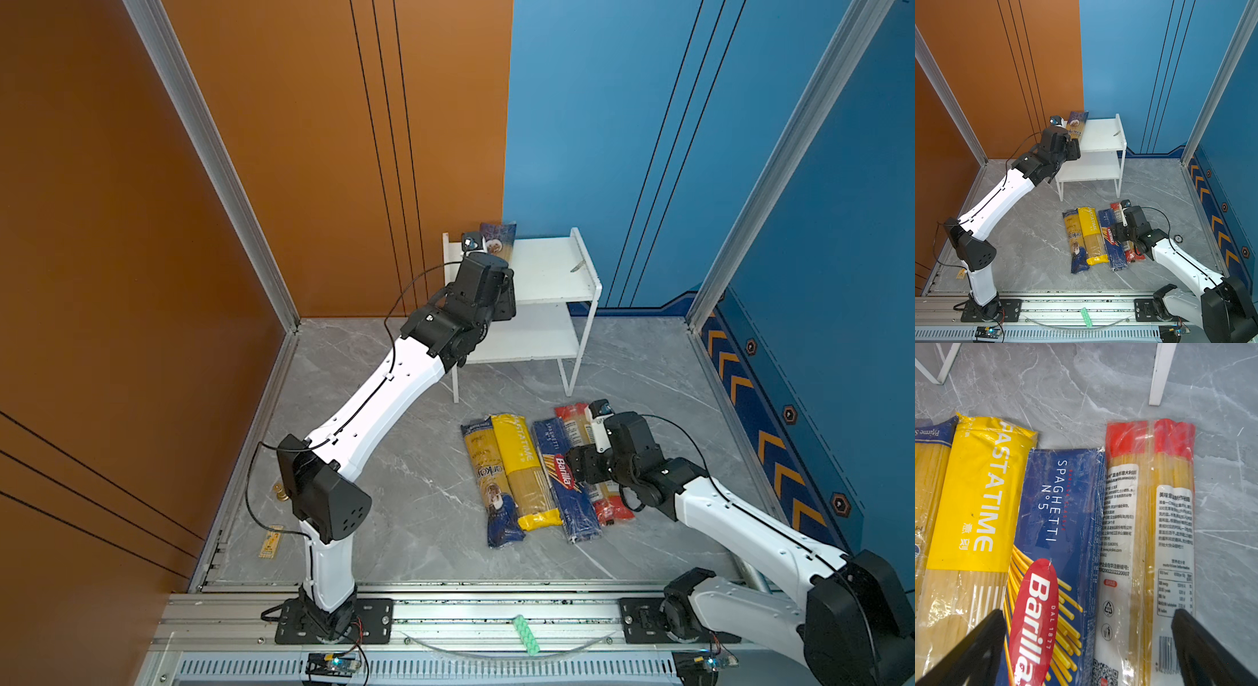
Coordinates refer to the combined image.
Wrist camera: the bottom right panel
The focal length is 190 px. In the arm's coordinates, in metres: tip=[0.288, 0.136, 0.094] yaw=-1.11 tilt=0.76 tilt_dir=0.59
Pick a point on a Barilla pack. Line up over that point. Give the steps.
Barilla pack: pixel (1058, 521)
Going straight down, the gripper lands at: (1097, 601)
Gap right in the picture ≈ -0.030 m
Gap up in the picture ≈ 0.056 m
Picture right, in the arm's axes = (cos(yaw), sin(yaw)) = (cos(-1.11), sin(-1.11)) = (0.445, -0.896)
Picture up, in the arm's axes = (-sin(yaw), cos(yaw)) = (0.896, 0.445)
Move = gap right * picture right + gap up * picture up = -0.030 * (0.445, -0.896) + 0.056 * (0.896, 0.445) = (0.037, 0.052) m
Target = tip + move = (0.288, 0.136) + (0.037, 0.052) = (0.325, 0.188) m
Distance to move = sqrt(0.037^2 + 0.052^2) = 0.064 m
Lined up to begin with (within 0.02 m)? 0.064 >= 0.02, so no
